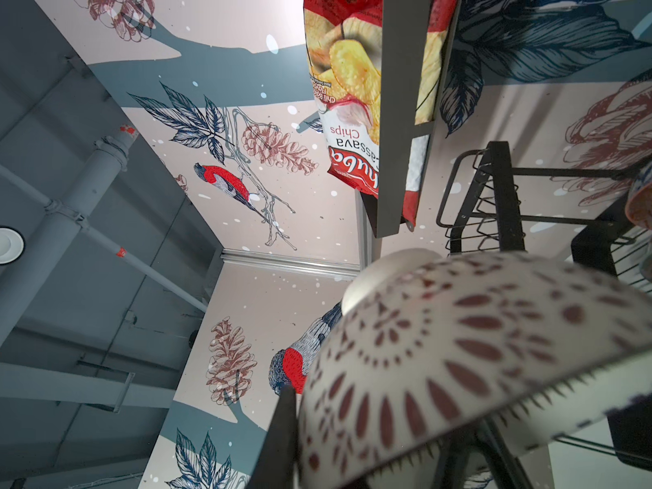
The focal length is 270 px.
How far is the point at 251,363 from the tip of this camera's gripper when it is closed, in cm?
81.5

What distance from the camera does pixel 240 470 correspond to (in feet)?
2.31

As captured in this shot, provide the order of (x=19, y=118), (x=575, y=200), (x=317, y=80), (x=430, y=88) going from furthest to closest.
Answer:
1. (x=19, y=118)
2. (x=575, y=200)
3. (x=317, y=80)
4. (x=430, y=88)

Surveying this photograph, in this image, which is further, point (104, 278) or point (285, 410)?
point (104, 278)

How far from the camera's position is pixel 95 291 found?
238.5 cm

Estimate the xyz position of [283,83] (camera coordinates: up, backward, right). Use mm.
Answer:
(254, -455, -72)

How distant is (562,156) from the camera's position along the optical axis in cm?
46.9

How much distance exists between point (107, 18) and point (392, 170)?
0.51 m

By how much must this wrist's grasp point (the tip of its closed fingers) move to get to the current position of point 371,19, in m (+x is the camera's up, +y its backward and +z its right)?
(0.234, -0.147, 0.047)

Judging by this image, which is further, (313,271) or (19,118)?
(19,118)

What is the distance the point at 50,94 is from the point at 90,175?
1.04 meters

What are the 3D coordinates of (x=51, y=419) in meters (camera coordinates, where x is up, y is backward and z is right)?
(-1.348, -2.107, -2.260)

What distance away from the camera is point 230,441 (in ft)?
2.41

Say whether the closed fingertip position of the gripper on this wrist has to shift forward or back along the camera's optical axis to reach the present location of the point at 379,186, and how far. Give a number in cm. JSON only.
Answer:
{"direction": "forward", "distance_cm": 25.7}

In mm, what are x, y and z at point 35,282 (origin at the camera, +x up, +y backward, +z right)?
(-183, -1301, -1490)

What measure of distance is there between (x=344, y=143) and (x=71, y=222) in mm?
1789

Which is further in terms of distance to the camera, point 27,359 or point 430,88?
point 27,359

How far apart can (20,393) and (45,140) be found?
5.393 ft

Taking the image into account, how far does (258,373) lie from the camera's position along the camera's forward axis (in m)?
0.81

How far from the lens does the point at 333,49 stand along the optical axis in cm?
28.3

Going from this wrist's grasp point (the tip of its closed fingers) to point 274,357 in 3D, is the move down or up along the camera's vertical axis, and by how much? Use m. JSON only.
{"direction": "down", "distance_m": 0.269}

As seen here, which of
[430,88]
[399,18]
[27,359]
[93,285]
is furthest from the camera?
[93,285]

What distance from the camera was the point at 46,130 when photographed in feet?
6.27

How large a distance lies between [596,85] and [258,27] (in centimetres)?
46.1

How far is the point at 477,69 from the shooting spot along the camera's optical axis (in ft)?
1.28

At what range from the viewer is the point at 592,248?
45.7 cm

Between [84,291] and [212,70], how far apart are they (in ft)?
9.04
